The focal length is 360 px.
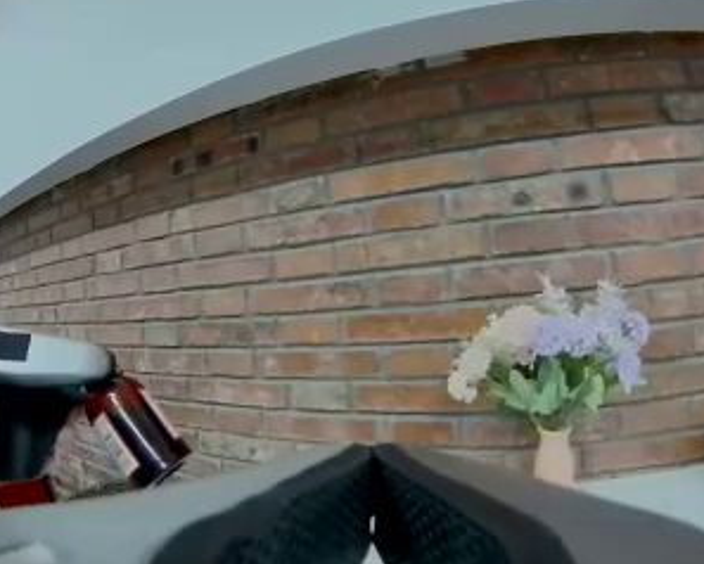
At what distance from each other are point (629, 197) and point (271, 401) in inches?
26.94

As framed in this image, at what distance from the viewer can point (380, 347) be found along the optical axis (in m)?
0.566

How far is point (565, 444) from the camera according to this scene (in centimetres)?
41.5

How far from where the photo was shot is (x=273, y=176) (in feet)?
2.029

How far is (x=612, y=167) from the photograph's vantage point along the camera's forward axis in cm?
43.0

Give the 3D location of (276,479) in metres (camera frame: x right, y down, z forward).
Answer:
(-0.020, 0.050, 0.084)

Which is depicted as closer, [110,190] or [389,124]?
[389,124]

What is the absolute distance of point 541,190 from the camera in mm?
469

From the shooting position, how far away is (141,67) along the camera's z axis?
1.733 feet

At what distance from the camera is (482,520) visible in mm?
64

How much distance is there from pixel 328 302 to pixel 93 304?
0.671 meters

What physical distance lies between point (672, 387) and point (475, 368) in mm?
328

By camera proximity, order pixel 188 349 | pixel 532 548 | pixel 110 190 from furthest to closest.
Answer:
1. pixel 110 190
2. pixel 188 349
3. pixel 532 548

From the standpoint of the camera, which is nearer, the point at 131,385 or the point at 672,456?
the point at 131,385

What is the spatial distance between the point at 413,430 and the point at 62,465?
3.963 feet

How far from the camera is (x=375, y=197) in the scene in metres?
0.556

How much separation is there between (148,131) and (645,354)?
93.6cm

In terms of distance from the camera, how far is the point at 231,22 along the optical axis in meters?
0.463

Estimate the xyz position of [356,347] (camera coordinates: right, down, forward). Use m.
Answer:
(0.007, 0.107, 0.580)

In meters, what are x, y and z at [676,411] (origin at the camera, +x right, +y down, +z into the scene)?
(0.490, 0.204, 0.409)

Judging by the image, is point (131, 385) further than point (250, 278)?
No

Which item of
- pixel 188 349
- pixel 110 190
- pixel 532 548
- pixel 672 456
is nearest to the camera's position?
pixel 532 548
